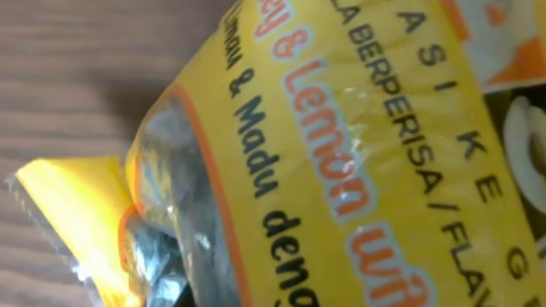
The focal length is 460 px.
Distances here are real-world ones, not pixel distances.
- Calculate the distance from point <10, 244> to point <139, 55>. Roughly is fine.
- 3 inches
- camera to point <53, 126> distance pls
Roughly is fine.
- 6 inches
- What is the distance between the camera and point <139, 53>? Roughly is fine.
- 6 inches
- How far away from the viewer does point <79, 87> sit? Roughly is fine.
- 6 inches
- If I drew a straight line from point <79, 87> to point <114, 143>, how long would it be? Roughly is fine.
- 1 inch
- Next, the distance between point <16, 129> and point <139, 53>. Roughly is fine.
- 2 inches
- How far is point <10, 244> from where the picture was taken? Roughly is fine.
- 6 inches
